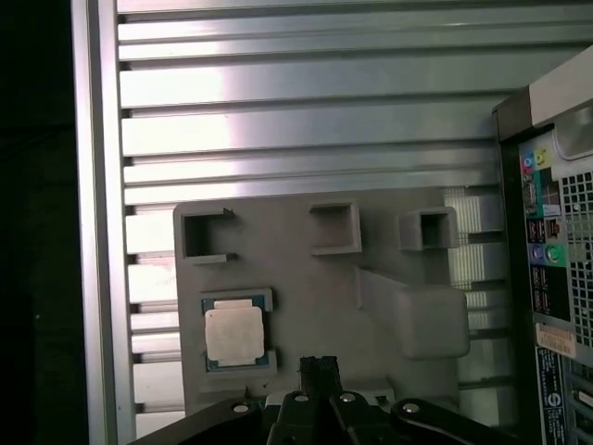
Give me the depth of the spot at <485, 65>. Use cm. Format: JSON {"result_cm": 31}
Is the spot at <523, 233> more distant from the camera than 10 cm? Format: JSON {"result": true}
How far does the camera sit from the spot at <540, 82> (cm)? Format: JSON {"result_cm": 24}
